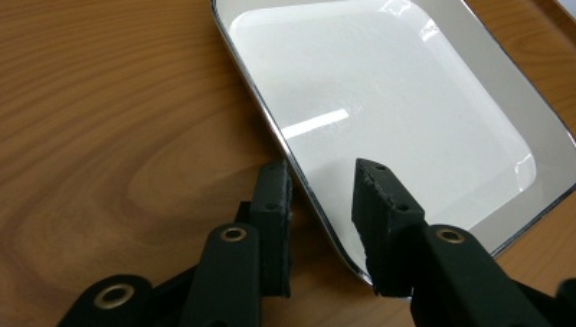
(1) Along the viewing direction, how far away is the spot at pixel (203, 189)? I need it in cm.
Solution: 11.5 centimeters
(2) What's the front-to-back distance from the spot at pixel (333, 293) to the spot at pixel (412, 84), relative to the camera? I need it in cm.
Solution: 6.0 centimeters
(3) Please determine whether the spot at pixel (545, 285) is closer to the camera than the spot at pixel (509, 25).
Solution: yes
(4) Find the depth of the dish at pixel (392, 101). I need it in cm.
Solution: 16.0 centimeters
